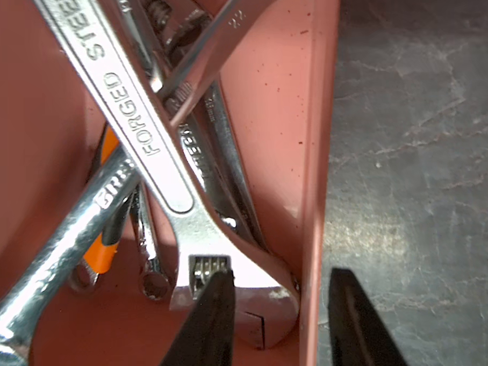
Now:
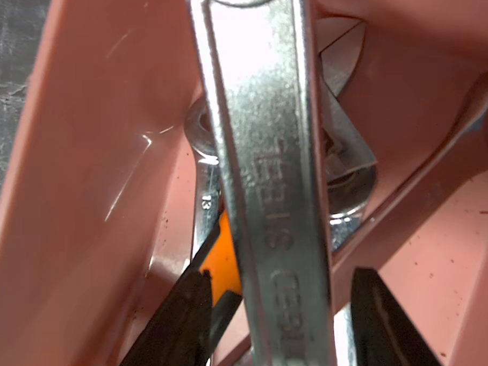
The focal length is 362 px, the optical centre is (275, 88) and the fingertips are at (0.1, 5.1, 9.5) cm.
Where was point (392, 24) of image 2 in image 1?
out of view
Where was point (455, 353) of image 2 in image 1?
[307, 139]
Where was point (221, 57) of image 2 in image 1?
out of view
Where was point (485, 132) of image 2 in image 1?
out of view
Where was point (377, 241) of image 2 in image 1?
[204, 60]
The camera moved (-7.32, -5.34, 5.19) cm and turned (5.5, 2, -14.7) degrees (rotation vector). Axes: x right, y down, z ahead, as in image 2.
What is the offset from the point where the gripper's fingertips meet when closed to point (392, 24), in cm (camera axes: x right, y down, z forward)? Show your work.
In image 1: out of view, so can't triangulate
Estimated depth ≈ 13.8 cm
Right of the camera = (x - centre x) × depth / focal length = (392 - 275) × 13.8 / 362 = 4.5 cm
Down from the camera = (y - centre y) × depth / focal length = (24 - 88) × 13.8 / 362 = -2.4 cm
From the fingertips = (right, down, depth) - fingertips = (4.5, -2.4, 13.8) - (0.1, 5.1, 9.5) = (4.4, -7.5, 4.3) cm
Between the fingers? no
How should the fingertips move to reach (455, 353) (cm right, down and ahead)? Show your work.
In image 1: (307, 139)
Lens distortion: small
Without the rotation = (307, 139) rotated by (-5.5, -2, 14.7) degrees = (276, 180)
Disparity in x = 276 - 455 = -179 px
Pixels from centre = 276 - 275 = 1 px
Depth = (focal length × move right - pixels from centre × move ahead) / disparity = (362 × (-7.32) - 1 × 5.19) / (-179) = (-2649.84 - 5.19) / (-179) = -2655.03 / (-179) = 14.8 cm
Right of the camera ≈ 7.4 cm
Down from the camera ≈ 10.1 cm
From the fingertips = (right, down, depth) - fingertips = (7.4, 10.1, 14.8) - (0.1, 5.1, 9.5) = (7.3, 5.0, 5.3) cm
Between the fingers? no
